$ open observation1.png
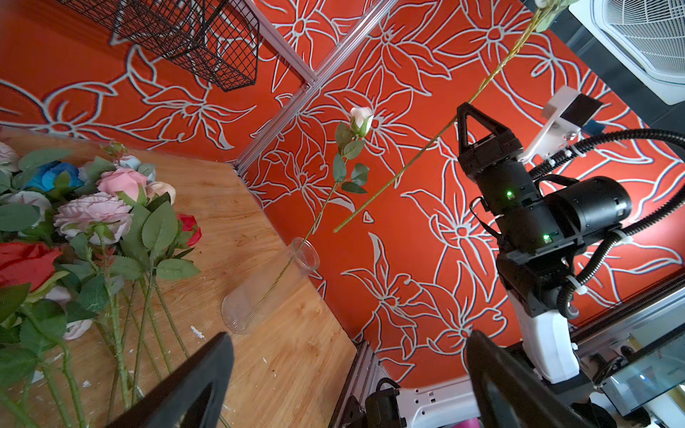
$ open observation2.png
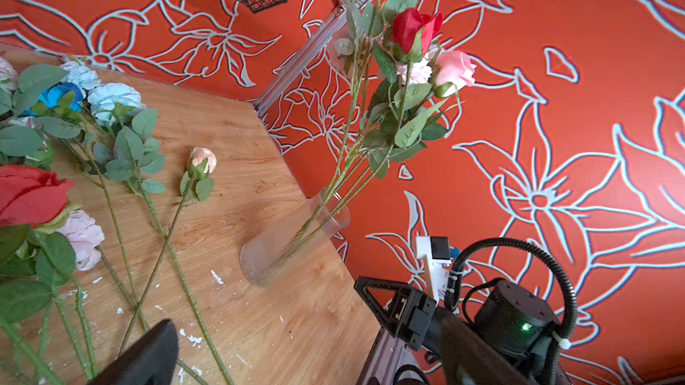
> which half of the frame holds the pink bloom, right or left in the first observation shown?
Left.
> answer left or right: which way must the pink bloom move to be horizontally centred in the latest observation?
Left.
